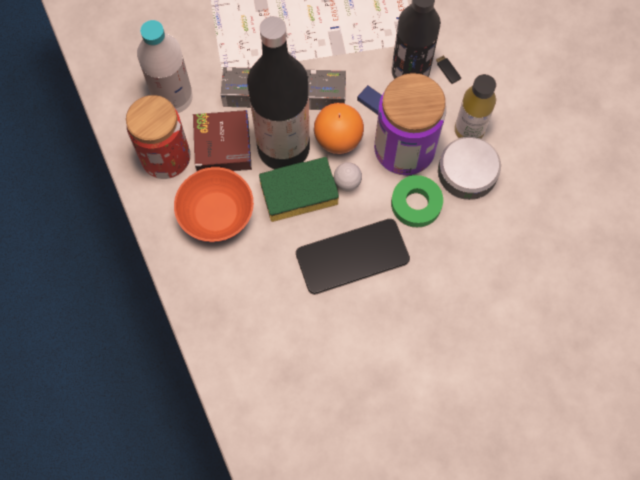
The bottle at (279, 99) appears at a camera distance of 1.08 m.
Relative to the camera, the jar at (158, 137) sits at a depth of 1.14 m.
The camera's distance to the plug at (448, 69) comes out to 1.31 m.
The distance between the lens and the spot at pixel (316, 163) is 1.23 m.
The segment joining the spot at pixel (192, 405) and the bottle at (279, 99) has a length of 1.08 m.
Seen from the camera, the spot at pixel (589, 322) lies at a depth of 1.18 m.
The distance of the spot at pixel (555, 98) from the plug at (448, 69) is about 0.16 m.
